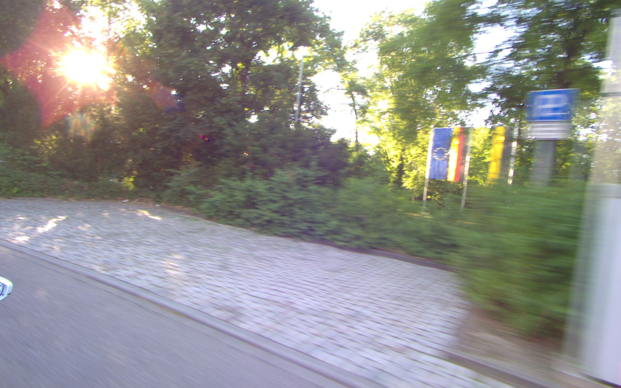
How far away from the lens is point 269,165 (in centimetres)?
1080

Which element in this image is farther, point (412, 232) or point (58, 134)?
point (58, 134)

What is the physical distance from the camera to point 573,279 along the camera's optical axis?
12.6ft

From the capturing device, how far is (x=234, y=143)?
11130mm

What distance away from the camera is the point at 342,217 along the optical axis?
28.9ft

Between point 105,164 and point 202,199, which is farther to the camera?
point 105,164

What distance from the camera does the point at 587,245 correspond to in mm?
3579

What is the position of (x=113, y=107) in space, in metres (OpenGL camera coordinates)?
(-9.53, 4.40, -15.30)

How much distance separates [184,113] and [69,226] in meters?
8.93

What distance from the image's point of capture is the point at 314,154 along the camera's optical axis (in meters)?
11.6

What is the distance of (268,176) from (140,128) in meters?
10.3

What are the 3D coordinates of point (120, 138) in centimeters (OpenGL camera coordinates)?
(-1003, 324, -1676)

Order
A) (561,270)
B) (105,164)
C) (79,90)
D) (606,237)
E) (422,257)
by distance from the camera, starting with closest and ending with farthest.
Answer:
(606,237)
(561,270)
(422,257)
(79,90)
(105,164)

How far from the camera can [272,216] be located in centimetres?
947

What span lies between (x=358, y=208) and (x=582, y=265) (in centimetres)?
535

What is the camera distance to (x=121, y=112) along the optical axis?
14.2 metres

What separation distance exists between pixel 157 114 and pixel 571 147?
50.4 ft

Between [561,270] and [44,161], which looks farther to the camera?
[44,161]

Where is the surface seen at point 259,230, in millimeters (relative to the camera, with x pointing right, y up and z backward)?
(-1618, -810, -9776)

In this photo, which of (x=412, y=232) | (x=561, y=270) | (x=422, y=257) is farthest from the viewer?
(x=412, y=232)

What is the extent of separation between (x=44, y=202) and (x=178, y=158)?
586 centimetres

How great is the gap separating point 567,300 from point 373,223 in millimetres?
5215

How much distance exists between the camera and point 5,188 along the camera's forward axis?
36.5 feet
